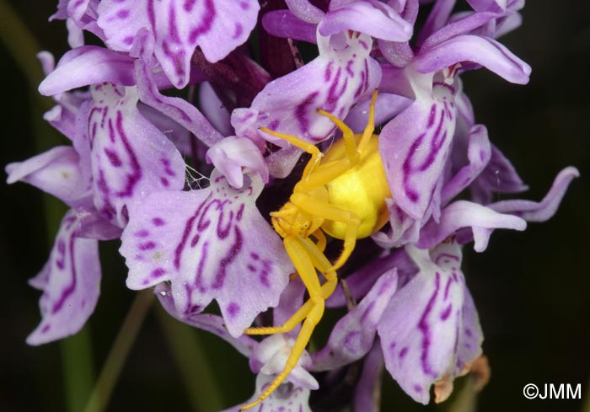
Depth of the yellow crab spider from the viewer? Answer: 8.8 cm
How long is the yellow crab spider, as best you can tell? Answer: 2.0 cm
